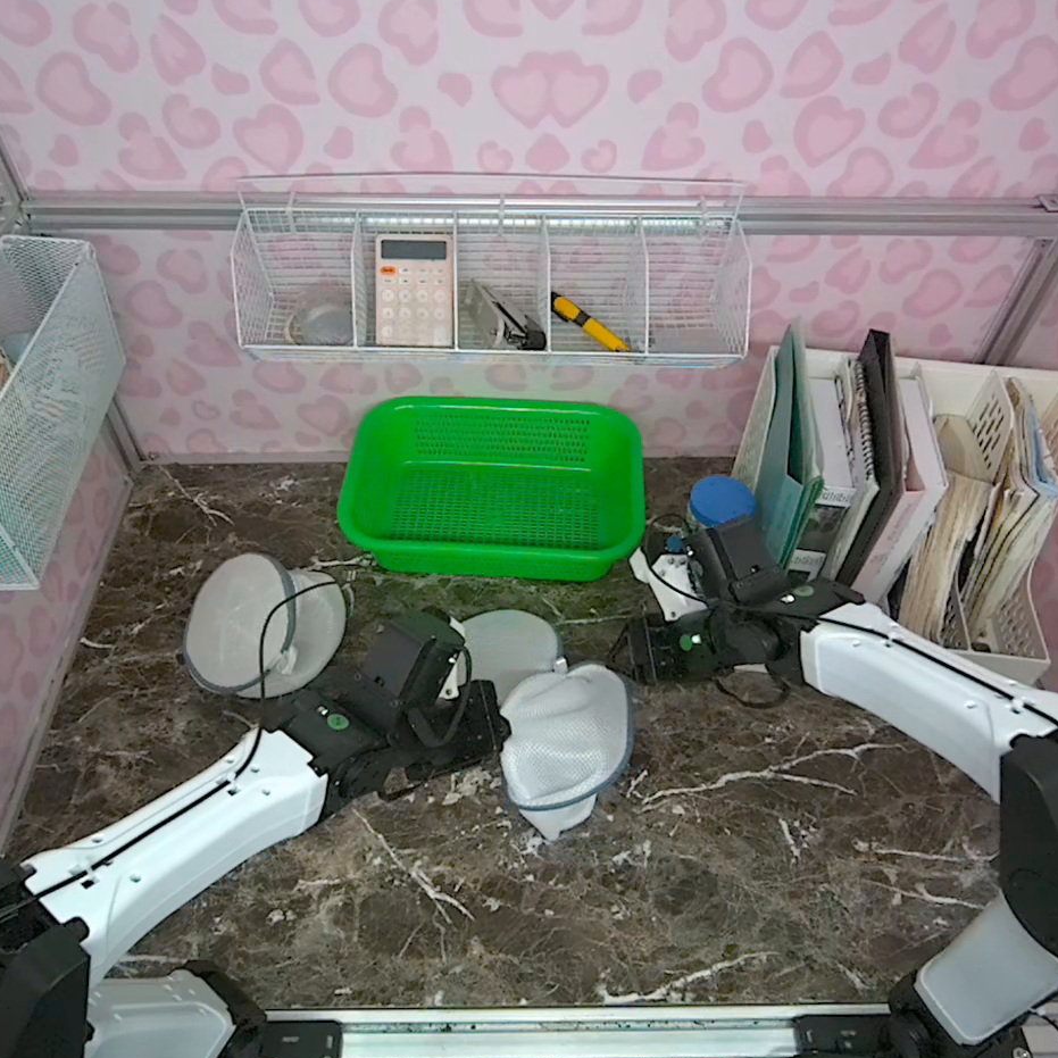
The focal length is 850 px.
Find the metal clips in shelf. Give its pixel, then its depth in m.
(525, 332), 0.933 m
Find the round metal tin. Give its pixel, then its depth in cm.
(322, 324), 94.7 cm
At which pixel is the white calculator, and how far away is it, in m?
(413, 271), 0.960 m
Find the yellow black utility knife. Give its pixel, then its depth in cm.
(558, 303), 100.6 cm
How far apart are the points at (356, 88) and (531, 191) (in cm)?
21.8
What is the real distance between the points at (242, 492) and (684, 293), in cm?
65.7
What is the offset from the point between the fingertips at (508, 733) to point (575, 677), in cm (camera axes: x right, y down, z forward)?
7.4, -3.7, 9.5
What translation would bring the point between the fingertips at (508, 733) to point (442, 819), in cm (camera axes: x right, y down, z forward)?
-6.8, 10.8, 7.1
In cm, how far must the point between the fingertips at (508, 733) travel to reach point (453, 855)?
15.5
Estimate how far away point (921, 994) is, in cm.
65.0
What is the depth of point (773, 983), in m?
0.80
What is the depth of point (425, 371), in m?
1.16
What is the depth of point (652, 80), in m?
0.89
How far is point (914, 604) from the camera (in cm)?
91.8
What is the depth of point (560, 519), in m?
1.16
